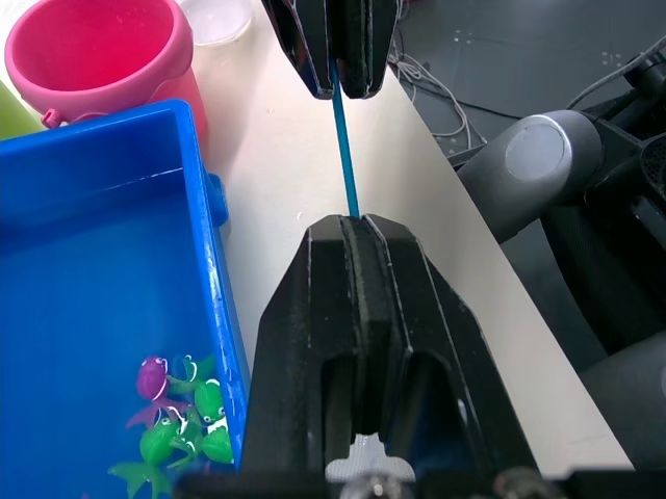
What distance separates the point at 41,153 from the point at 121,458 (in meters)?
0.181

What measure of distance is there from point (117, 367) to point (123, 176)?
4.74 inches

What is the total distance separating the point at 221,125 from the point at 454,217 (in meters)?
0.211

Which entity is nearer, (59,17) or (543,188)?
(59,17)

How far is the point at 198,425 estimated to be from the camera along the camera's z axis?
209 millimetres

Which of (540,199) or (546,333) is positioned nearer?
(546,333)

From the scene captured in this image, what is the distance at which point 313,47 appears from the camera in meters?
0.094

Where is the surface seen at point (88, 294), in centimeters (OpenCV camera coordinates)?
(-16.0, 3.1, 26.7)

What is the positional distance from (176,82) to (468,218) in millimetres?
233

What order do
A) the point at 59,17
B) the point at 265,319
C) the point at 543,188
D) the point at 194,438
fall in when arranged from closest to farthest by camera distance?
1. the point at 265,319
2. the point at 194,438
3. the point at 59,17
4. the point at 543,188

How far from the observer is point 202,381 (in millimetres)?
221

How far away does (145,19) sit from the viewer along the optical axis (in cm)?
30.1

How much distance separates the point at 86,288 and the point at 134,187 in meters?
0.074

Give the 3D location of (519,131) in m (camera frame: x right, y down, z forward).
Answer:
(0.188, -0.116, 0.406)

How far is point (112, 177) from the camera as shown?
26.3 centimetres

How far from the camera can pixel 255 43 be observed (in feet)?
1.342

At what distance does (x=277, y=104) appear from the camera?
368mm

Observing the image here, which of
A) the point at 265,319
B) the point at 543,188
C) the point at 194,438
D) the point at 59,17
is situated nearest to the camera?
the point at 265,319

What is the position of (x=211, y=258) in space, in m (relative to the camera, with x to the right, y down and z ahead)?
(-0.058, 0.005, 0.197)

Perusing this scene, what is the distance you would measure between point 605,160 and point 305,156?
0.274 meters

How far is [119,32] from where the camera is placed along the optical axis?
30.4cm

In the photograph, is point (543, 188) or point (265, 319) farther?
point (543, 188)

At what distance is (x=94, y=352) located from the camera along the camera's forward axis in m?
0.247
